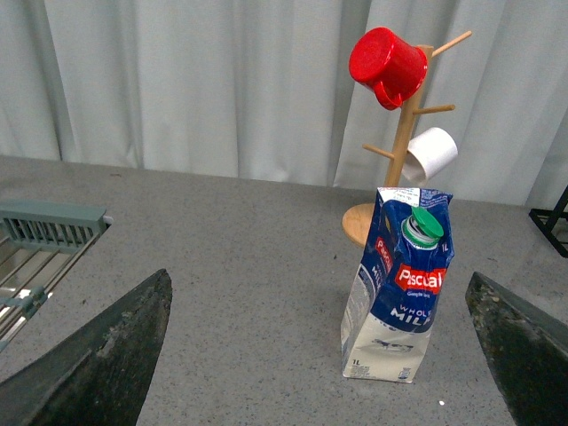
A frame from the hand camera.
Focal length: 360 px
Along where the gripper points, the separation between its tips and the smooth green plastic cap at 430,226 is 6.2in.
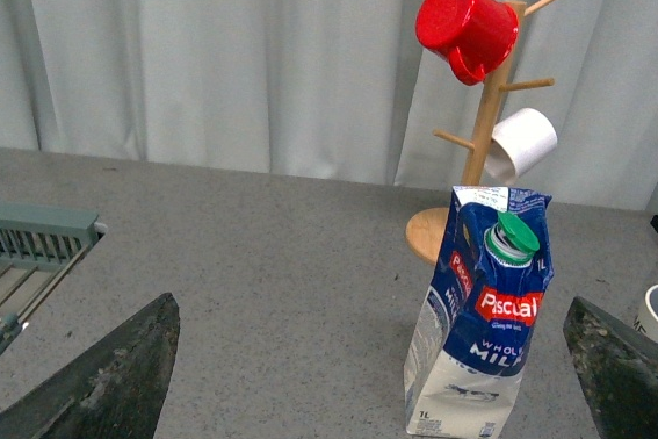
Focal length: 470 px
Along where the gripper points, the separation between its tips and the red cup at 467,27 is 13.7in.
